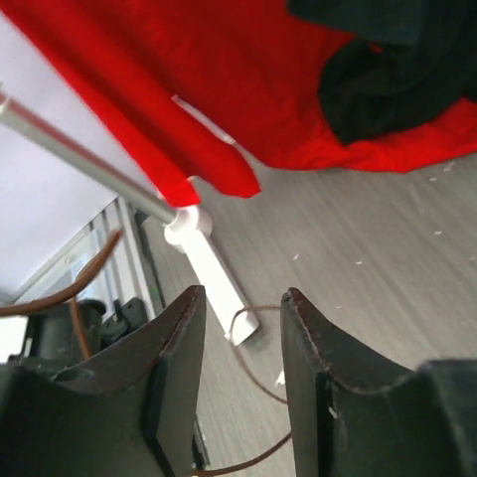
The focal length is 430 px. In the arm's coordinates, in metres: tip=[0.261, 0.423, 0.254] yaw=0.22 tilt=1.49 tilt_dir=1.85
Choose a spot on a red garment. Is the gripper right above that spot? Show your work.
Red garment: at (227, 54)
Going straight down, the gripper lands at: (415, 422)
Error right in the image: about -0.050 m
Error up in the image: about 0.258 m
Image right, in the arm's axes = (cos(yaw), sin(yaw)) = (cos(0.22), sin(0.22)) = (0.976, 0.218)
Image up, in the arm's axes = (-sin(yaw), cos(yaw)) = (-0.218, 0.976)
Move = error right * image right + error up * image up = -0.050 * (0.976, 0.218) + 0.258 * (-0.218, 0.976) = (-0.105, 0.241) m
New position = tip + move = (0.261, 0.423) + (-0.105, 0.241) = (0.156, 0.664) m
Distance to move = sqrt((-0.105)^2 + 0.241^2) = 0.263 m
Lined up (within 0.02 m)? 0.263 >= 0.02, so no
